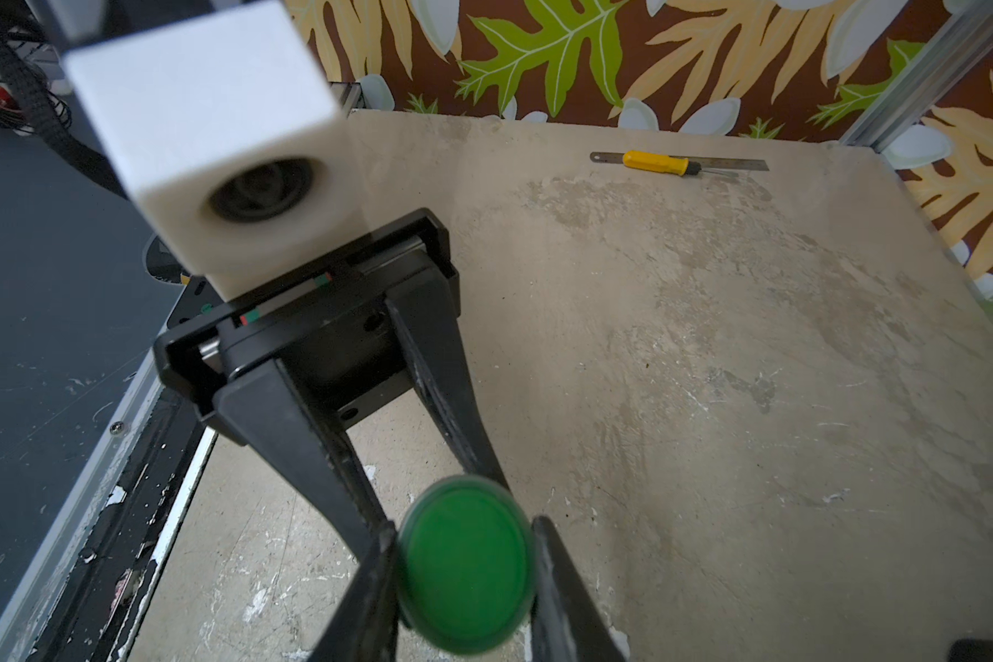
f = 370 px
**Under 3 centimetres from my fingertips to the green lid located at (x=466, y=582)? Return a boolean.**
True

